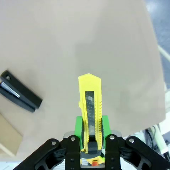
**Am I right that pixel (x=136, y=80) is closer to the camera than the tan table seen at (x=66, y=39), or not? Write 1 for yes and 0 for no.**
0

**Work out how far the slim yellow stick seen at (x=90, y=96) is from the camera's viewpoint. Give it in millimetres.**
about 123 millimetres

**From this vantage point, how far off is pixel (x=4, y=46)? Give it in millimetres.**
about 243 millimetres

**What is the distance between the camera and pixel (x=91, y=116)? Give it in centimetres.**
about 13.1 centimetres

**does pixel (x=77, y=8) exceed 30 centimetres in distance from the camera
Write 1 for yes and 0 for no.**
0

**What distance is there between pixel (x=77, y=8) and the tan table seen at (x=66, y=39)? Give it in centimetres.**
about 6.4 centimetres

